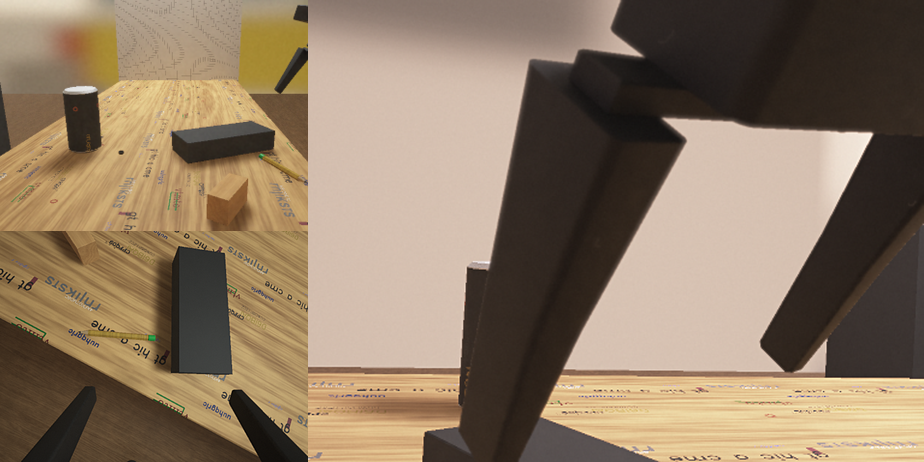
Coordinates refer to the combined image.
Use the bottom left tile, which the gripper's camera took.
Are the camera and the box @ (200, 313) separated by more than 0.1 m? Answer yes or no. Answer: yes
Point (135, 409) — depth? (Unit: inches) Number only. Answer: 36.5
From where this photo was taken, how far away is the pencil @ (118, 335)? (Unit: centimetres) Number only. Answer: 22.0
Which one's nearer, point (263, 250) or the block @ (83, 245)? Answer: block @ (83, 245)
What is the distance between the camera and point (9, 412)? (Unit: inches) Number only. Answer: 32.8
